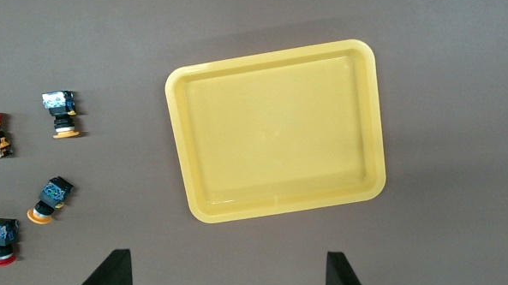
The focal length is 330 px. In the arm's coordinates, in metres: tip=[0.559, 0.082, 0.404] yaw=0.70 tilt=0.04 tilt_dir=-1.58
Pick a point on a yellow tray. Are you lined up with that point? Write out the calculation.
Yellow tray: at (278, 131)
Spot straight below the gripper: (253, 138)
Error right in the picture ≈ 0.044 m
Error up in the picture ≈ 0.013 m
Picture right, in the arm's axes = (cos(yaw), sin(yaw)) = (cos(0.70), sin(0.70)) = (0.765, 0.644)
Picture up, in the arm's axes = (-sin(yaw), cos(yaw)) = (-0.644, 0.765)
Move = error right × picture right + error up × picture up = 0.044 × (0.765, 0.644) + 0.013 × (-0.644, 0.765) = (0.025, 0.038) m
New position = tip + move = (0.559, 0.082) + (0.025, 0.038) = (0.584, 0.120) m
Distance to move = √(0.025² + 0.038²) = 0.045 m
Lined up (within 0.02 m)? 0.045 ≥ 0.02, so no
